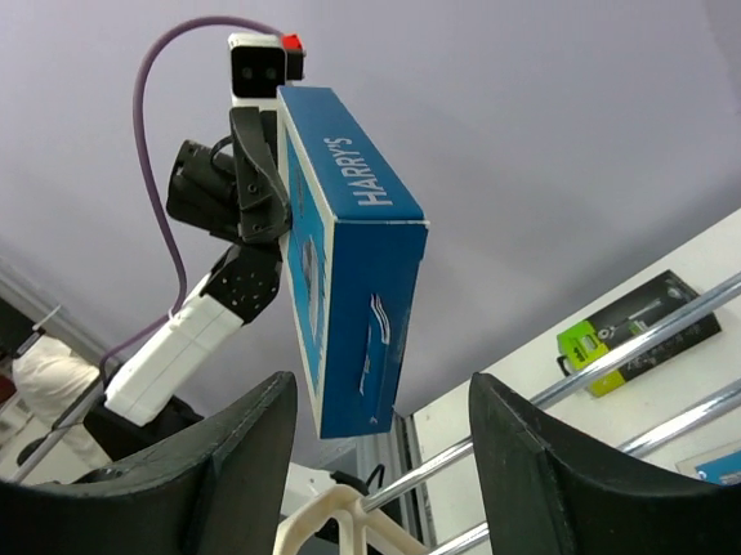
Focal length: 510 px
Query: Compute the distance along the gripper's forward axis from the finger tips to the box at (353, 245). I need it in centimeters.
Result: About 4.8cm
